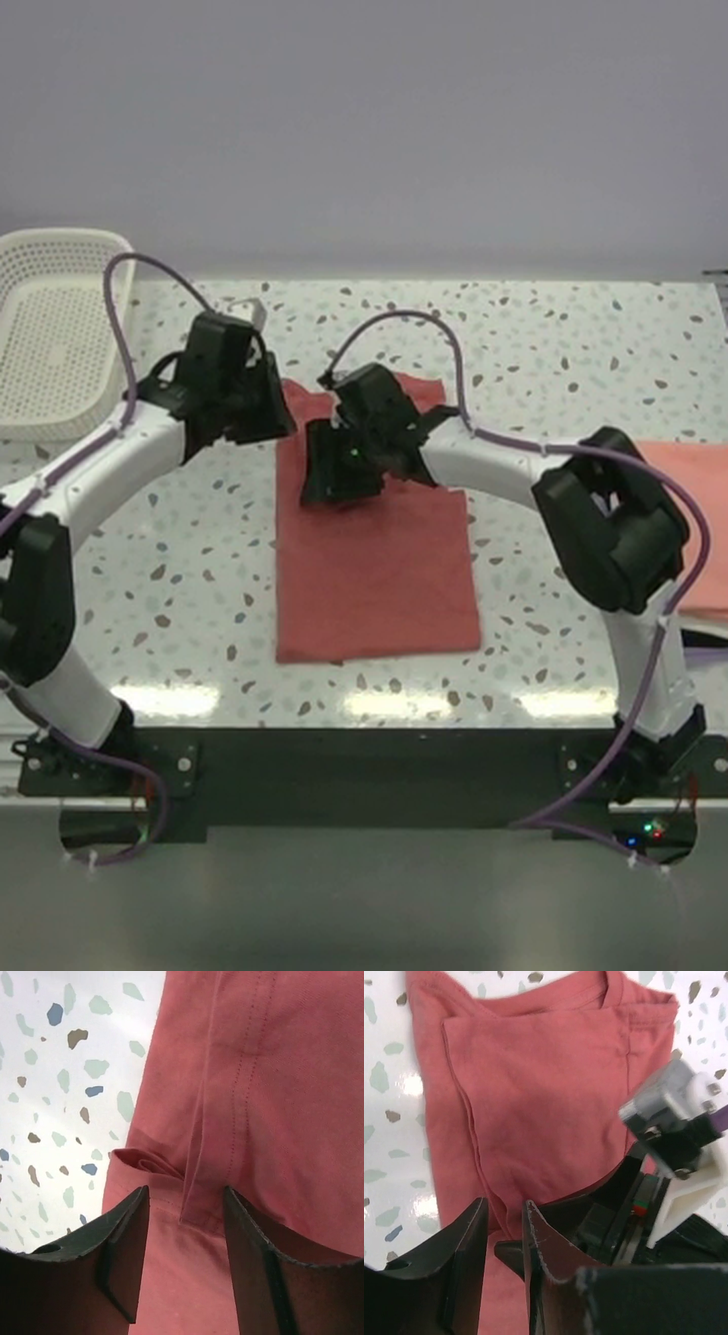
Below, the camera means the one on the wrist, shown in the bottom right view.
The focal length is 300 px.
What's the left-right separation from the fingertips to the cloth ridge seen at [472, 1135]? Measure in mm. 30 mm to the left
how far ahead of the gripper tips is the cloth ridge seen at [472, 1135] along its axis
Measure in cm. approx. 9.1 cm
